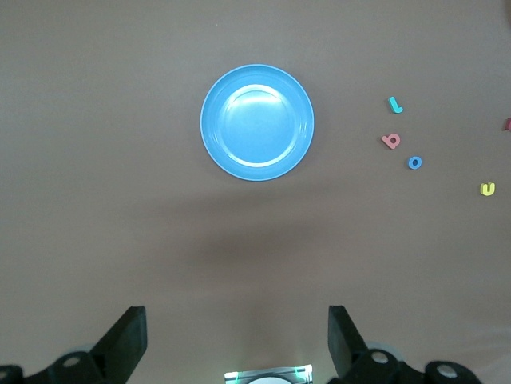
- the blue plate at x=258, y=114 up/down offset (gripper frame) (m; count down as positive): -0.173
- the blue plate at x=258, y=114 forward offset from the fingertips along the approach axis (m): 0.405
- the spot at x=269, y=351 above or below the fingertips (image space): below
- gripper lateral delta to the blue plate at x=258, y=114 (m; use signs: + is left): -0.010
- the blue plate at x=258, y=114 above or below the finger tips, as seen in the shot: above
